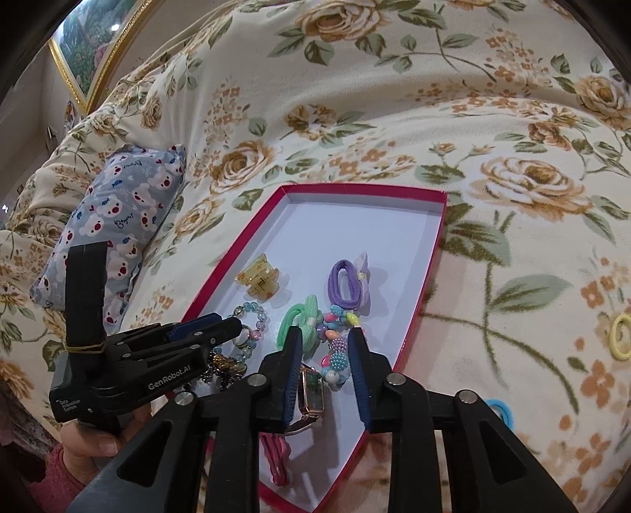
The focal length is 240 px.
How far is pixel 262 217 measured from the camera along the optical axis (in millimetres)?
298

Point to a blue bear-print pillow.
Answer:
[111,221]

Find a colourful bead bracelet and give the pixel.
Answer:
(337, 347)

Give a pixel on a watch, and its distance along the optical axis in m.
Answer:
(312,393), 0.150 m

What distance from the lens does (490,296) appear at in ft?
0.507

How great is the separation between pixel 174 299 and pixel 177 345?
0.244m

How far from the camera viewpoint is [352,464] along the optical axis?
11.9cm

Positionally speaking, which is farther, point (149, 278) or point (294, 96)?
point (149, 278)

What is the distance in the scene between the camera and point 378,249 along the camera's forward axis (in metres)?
0.224

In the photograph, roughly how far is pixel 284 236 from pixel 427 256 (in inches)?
6.54

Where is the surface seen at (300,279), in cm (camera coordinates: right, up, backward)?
(-2.0, -0.9, -23.9)

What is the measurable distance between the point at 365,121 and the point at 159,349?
0.472 m

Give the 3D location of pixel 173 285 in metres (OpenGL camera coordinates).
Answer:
(-0.255, -0.026, -0.366)

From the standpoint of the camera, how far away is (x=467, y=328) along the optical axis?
0.490ft

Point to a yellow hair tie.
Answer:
(621, 336)

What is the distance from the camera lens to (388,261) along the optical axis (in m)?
0.212

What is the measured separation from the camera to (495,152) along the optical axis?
229 millimetres

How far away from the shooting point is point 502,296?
0.149 metres

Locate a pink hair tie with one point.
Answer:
(276,458)

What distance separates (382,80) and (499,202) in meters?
0.317

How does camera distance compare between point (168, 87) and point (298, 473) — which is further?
point (168, 87)

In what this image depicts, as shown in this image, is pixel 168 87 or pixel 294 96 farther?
pixel 168 87
